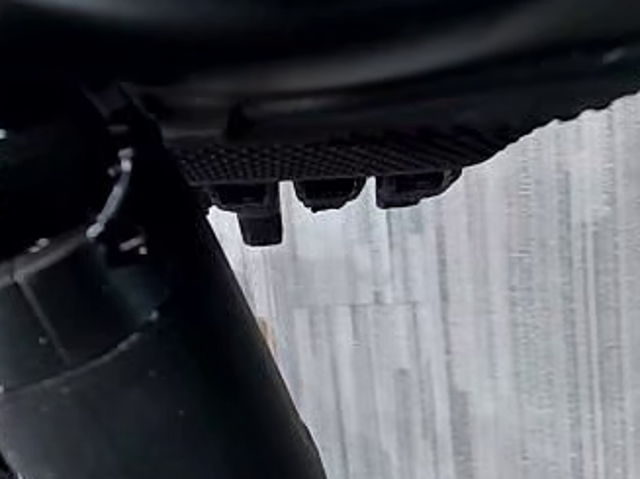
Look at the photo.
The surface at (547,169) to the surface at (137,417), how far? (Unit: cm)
~68.4 cm
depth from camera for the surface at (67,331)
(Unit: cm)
~5.6 cm
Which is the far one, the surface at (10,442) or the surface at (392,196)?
The surface at (392,196)
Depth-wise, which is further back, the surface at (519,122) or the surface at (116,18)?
The surface at (519,122)
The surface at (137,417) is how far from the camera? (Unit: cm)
~5.9 cm
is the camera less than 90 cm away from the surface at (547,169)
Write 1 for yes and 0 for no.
1
